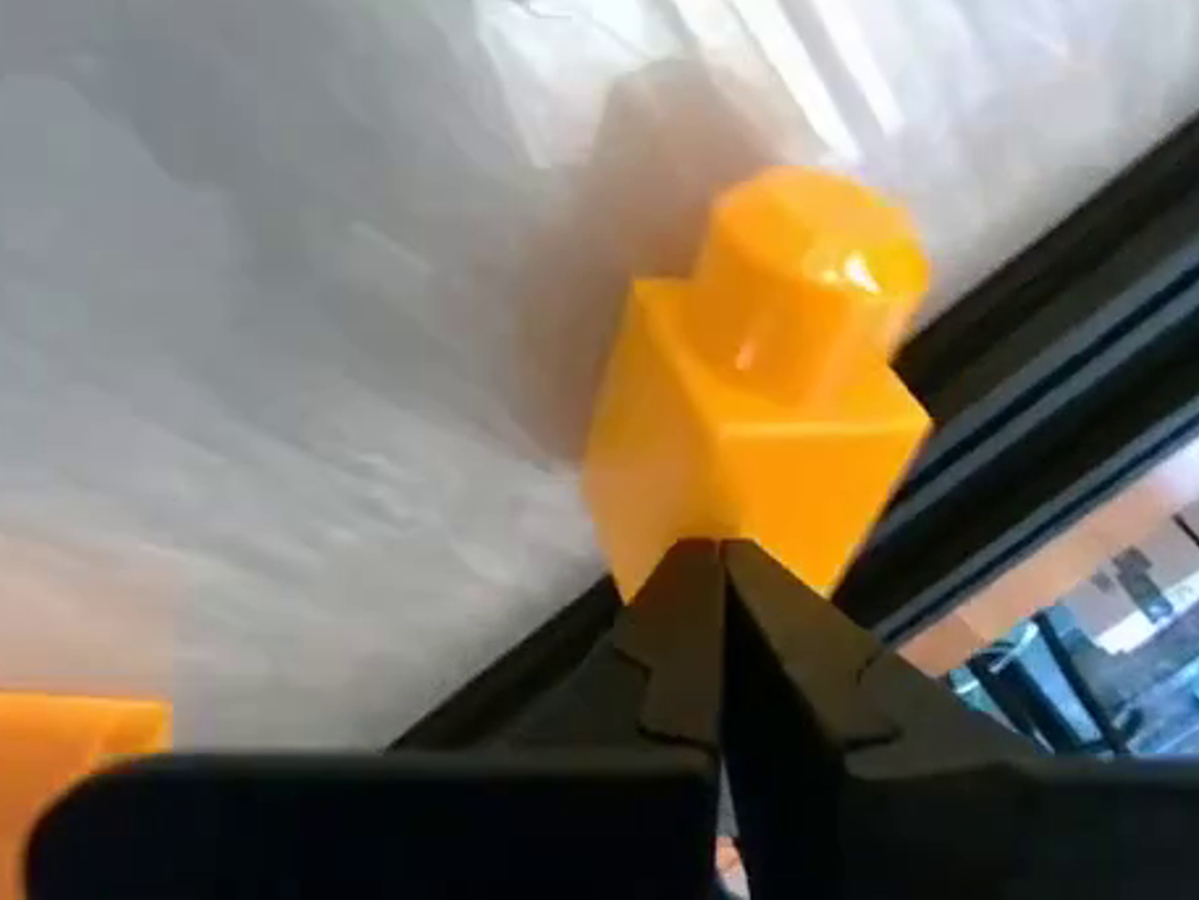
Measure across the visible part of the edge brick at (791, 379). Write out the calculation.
Real size ≈ 4.0 cm
Edges: (599, 385), (898, 377)
Size in the image = √((898 − 599)² + (385 − 377)²) = 299 px
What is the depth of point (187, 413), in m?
0.101
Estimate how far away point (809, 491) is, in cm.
10.6
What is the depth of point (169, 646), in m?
0.128
